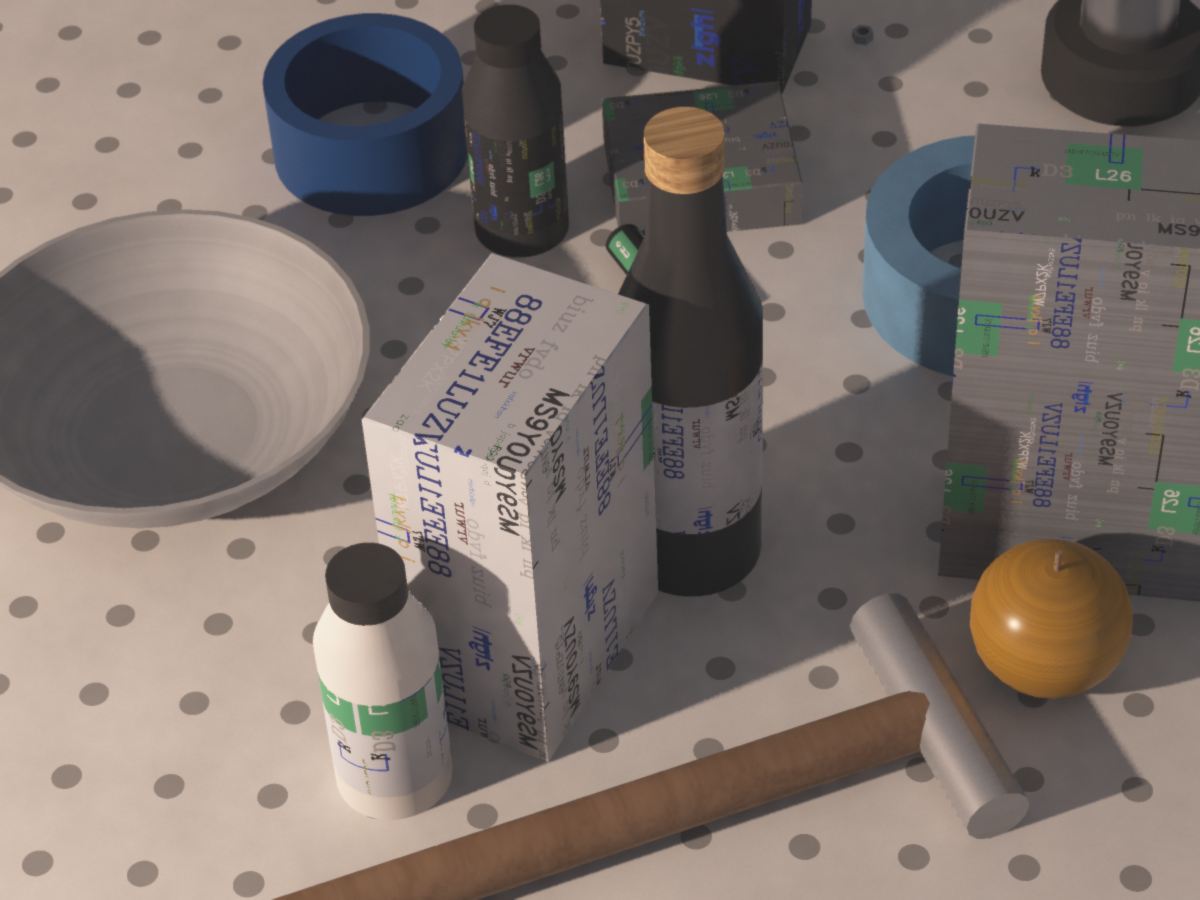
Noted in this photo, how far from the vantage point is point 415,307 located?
4.387ft

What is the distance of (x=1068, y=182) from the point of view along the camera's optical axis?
1084mm

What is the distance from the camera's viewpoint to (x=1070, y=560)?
1137 mm

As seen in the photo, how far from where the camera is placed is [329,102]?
1.433 m

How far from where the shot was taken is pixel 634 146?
1.369m

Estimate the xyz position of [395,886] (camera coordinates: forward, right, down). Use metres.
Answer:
(1.083, -0.078, 0.166)

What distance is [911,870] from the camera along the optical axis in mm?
1109

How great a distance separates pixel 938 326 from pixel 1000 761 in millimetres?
239

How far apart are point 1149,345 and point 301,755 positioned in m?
0.376

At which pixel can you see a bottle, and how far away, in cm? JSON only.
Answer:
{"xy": [699, 362], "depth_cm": 110.8}

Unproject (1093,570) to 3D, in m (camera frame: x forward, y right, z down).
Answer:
(1.135, 0.197, 0.048)

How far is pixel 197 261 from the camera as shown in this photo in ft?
4.324

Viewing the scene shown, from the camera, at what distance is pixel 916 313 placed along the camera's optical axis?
127.8 cm

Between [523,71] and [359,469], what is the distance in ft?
0.640

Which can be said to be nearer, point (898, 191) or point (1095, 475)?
point (1095, 475)

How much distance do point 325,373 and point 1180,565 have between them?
1.265 ft

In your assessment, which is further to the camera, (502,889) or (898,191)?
(898,191)

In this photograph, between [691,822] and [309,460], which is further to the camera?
[309,460]
